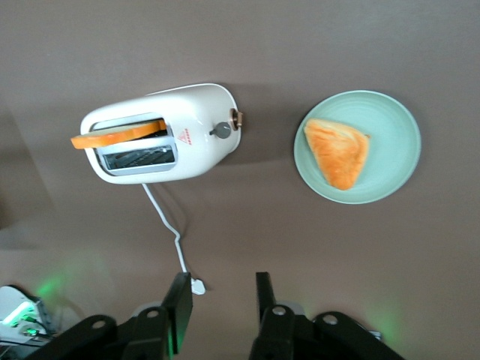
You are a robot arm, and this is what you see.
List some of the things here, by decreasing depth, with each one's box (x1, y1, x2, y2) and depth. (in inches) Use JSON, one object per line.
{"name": "light green plate", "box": [294, 90, 421, 204], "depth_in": 18.8}
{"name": "bread slice", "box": [304, 118, 369, 190], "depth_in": 18.5}
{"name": "white toaster", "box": [80, 83, 242, 184], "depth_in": 15.6}
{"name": "bread slice", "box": [70, 118, 166, 149], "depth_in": 14.5}

